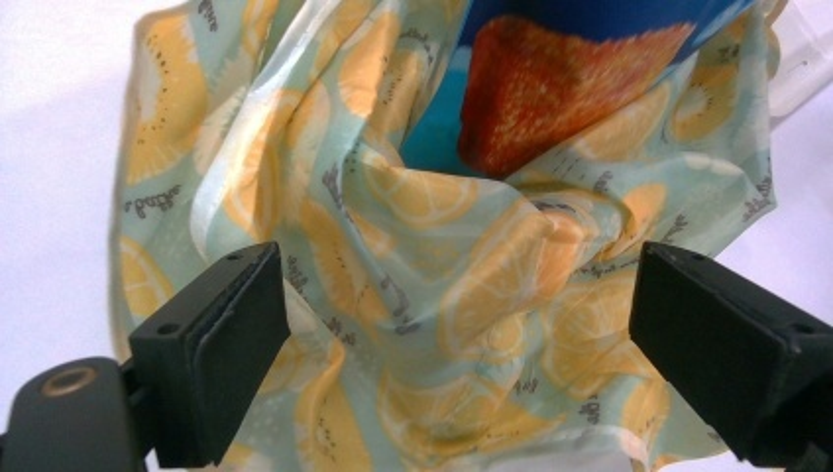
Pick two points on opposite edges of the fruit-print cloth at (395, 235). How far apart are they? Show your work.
Physical size ≈ 20.0 cm
Edge pixels: (114, 235), (737, 235)
Apparent size = 737 - 114 = 623 px
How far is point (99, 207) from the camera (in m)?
0.159
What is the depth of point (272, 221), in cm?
11.2
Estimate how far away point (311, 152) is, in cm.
11.4
